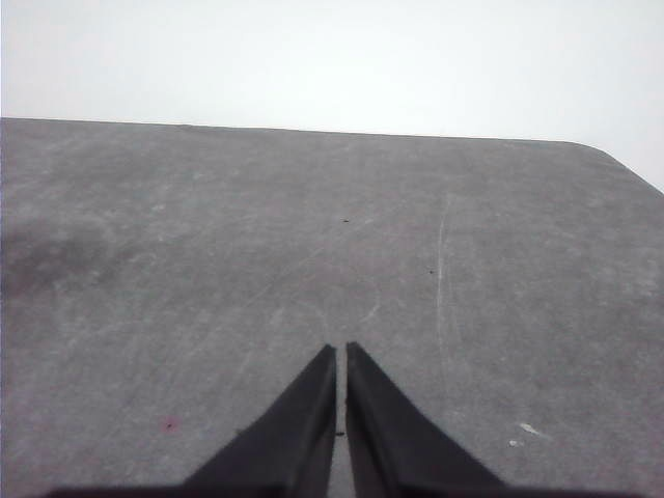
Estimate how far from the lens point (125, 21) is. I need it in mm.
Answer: The depth is 632 millimeters.
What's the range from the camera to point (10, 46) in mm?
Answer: Roughly 648 millimeters.
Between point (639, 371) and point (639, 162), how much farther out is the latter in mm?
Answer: Estimated 409 millimeters.
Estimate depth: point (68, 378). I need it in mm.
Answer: I'd estimate 272 millimeters.
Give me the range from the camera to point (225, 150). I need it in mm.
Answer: About 609 millimeters from the camera.
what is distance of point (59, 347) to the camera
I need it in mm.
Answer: I'd say 294 millimeters.
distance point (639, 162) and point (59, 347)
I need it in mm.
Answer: About 771 millimeters.
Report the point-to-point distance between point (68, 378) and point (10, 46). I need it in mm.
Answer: It comes to 598 millimeters.
